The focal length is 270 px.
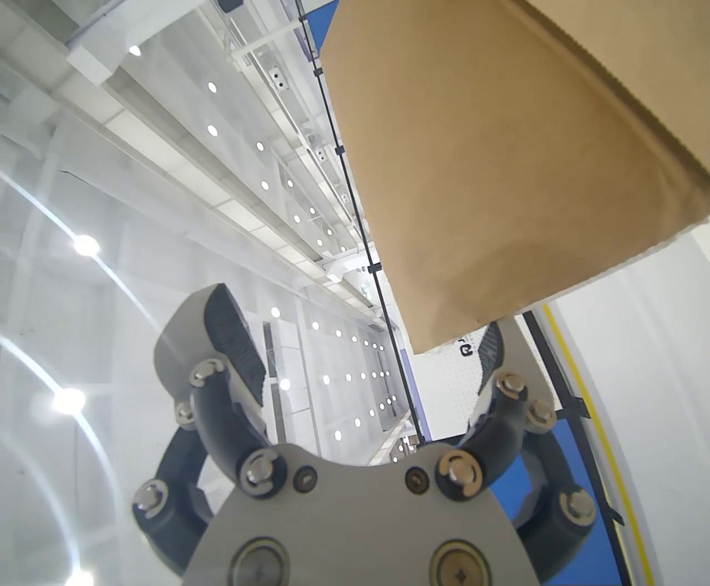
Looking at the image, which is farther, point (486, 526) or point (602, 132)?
point (602, 132)

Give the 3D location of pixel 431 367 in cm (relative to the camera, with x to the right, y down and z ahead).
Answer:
(54.9, 58.2, 208.6)

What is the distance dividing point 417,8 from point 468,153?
99 mm

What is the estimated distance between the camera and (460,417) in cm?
192.4

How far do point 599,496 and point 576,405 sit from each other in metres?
0.608

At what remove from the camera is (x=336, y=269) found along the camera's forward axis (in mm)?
6512

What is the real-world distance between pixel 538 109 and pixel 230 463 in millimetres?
147

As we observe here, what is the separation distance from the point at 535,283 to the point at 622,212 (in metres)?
0.035

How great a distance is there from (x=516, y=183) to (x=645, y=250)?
0.161 feet

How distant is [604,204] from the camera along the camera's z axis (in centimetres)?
7.8

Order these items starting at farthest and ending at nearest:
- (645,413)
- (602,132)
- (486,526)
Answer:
(645,413), (602,132), (486,526)

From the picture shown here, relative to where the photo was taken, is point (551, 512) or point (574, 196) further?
point (574, 196)

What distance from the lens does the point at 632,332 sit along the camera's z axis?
43.12 inches

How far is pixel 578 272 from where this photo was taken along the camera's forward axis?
0.087 m

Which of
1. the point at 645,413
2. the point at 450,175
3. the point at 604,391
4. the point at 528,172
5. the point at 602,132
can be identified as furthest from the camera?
the point at 604,391

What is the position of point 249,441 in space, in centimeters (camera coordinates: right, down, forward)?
(-2.8, 3.8, 6.6)

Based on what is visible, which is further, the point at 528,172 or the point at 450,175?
the point at 450,175

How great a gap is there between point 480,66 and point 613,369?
1.822 meters

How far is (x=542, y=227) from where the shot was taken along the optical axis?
0.096m

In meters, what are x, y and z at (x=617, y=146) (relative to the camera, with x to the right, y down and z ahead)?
(0.076, -0.043, 0.072)

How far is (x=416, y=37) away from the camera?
0.140 meters

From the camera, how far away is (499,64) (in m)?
0.102

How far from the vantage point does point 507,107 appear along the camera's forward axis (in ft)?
0.333
